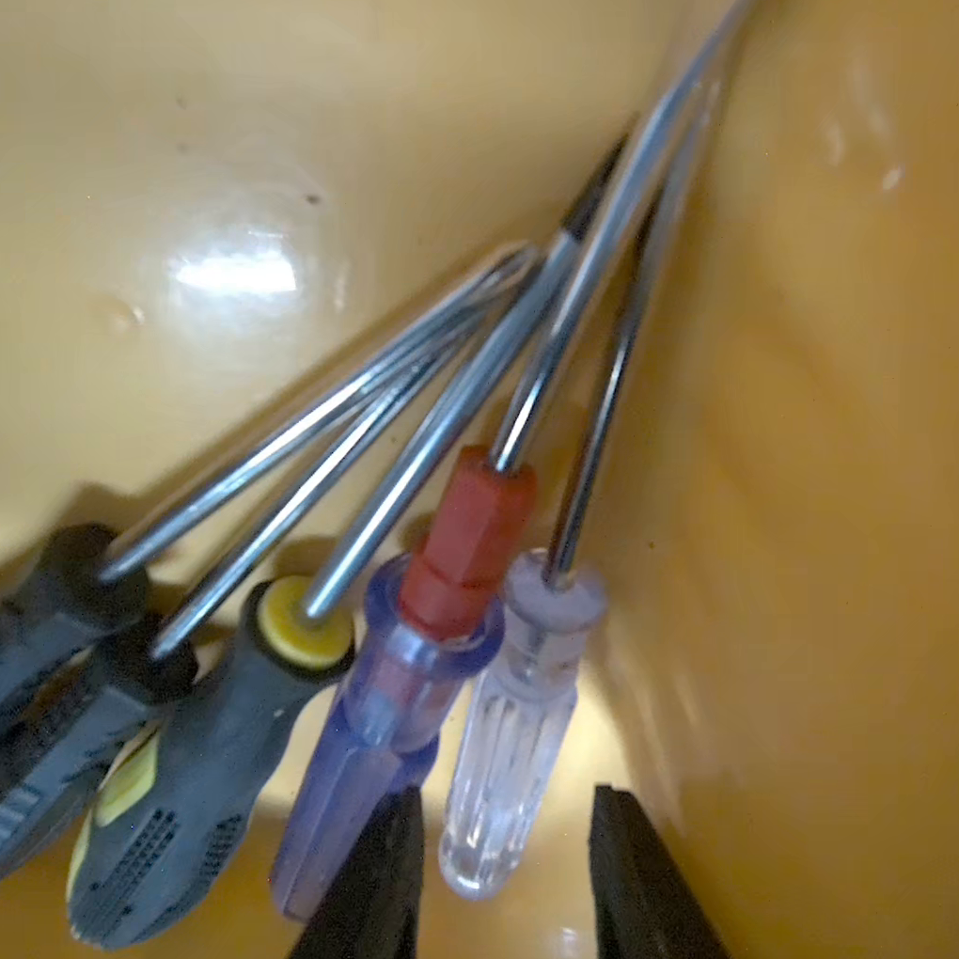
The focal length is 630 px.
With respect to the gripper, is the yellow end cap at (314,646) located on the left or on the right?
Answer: Left
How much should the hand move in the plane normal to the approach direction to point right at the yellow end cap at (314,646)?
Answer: 3.0 centimeters left, 2.4 centimeters up
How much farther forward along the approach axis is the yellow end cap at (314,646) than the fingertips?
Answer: 1.0 centimeters
